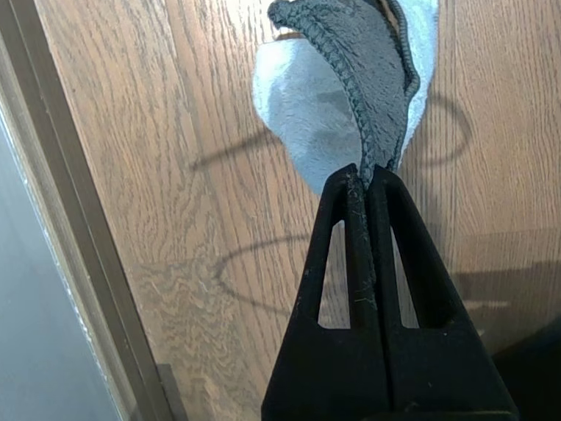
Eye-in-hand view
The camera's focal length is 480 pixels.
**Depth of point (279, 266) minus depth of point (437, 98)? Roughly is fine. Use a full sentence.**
With point (437, 98) set to zero depth, point (279, 266) sits at 10 centimetres.

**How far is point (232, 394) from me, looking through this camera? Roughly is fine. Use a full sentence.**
Point (232, 394) sits 63 centimetres from the camera.

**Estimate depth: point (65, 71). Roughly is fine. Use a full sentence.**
The distance from the camera to point (65, 71) is 46 centimetres.

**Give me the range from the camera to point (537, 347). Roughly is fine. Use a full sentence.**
From the lens, point (537, 347) is about 55 centimetres away.

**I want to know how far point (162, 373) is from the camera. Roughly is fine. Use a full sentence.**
Point (162, 373) is at a depth of 62 centimetres.

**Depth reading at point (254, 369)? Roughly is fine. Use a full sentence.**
Looking through the camera, point (254, 369) is about 60 centimetres away.

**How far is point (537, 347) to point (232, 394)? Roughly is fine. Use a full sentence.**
From point (537, 347) to point (232, 394) it is 38 centimetres.

